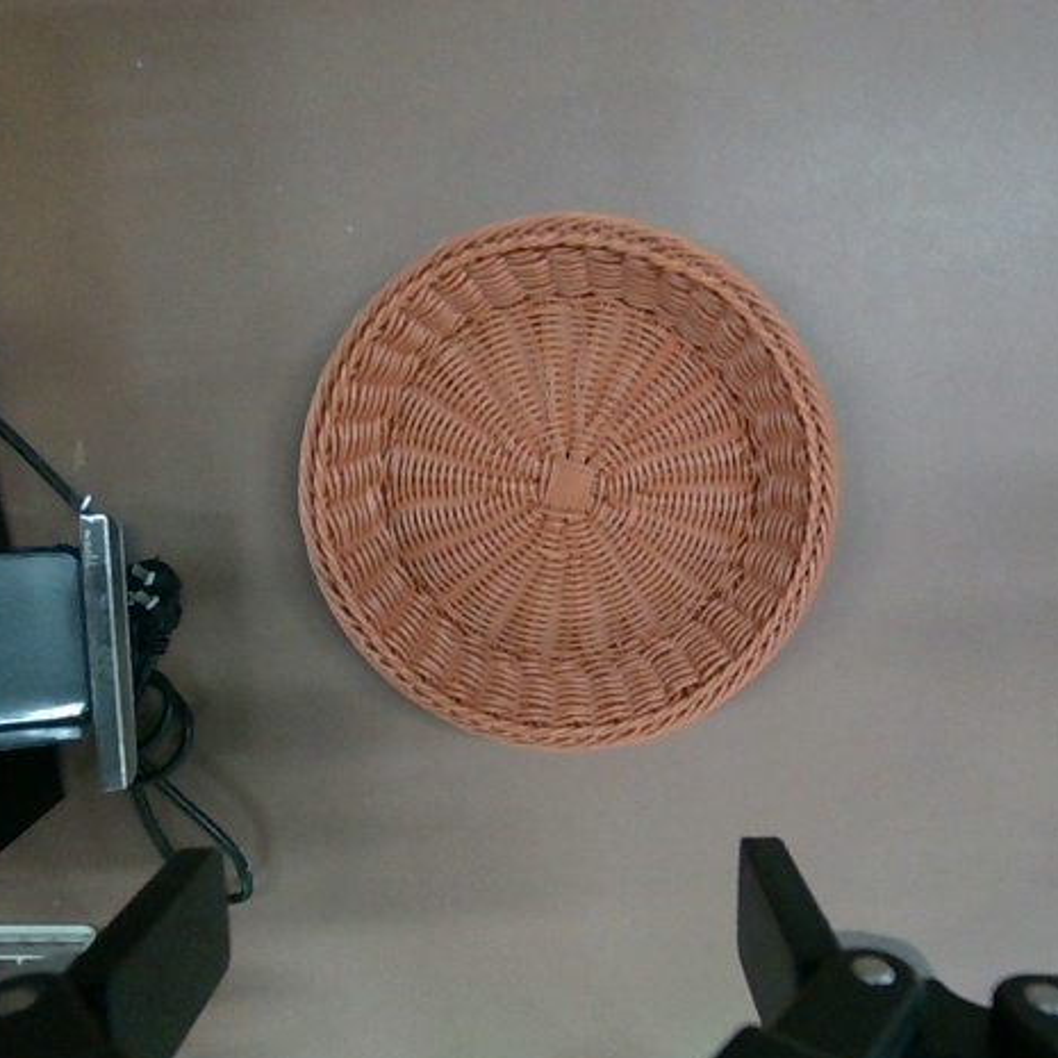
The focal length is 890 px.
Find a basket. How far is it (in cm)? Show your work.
Pixel: (569, 449)
Endpoints: (301, 481), (836, 481)
Apparent span = 836 - 301 = 535 px
Actual span ≈ 29.1 cm
Distance from the camera = focal length * actual span / apparent span = 890 * 29.1 / 535 = 48.4 cm
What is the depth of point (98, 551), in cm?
45.4
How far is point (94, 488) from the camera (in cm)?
52.2
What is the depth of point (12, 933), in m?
0.565
